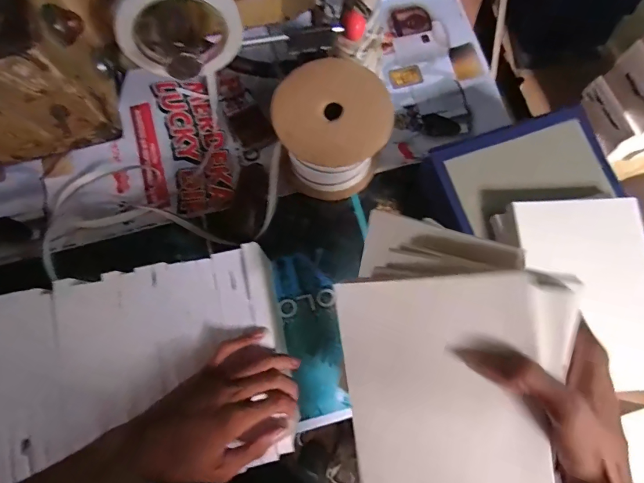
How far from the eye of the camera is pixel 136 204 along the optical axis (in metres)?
0.561

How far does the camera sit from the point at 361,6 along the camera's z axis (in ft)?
1.376

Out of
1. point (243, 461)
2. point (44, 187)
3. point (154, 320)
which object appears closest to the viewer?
point (243, 461)

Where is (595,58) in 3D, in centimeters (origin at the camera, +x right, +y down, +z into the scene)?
(97.8, -65.6, 139.0)

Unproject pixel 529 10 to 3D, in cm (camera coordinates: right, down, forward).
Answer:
(72.7, -81.2, 136.3)

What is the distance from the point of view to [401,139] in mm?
589

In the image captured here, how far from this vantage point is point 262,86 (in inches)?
23.61

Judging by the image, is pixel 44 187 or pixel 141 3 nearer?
pixel 141 3

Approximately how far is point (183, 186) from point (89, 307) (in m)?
0.233

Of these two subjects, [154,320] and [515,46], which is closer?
[154,320]

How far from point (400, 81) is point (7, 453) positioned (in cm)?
66.5

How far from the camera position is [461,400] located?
11.94 inches

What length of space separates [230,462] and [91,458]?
0.363ft

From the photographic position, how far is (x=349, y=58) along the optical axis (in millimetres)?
491

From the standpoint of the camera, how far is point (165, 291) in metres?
0.394

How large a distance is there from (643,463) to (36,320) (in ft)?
4.898

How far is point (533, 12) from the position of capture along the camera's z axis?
1.359 metres

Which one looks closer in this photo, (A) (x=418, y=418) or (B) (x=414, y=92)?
(A) (x=418, y=418)

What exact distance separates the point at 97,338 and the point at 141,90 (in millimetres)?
389

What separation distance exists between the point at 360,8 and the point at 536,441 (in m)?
0.435

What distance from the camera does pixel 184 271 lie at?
39.6 cm

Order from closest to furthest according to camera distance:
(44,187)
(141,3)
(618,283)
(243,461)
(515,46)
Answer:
(141,3) < (243,461) < (618,283) < (44,187) < (515,46)

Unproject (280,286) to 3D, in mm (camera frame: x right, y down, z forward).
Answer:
(-58, 63, 541)
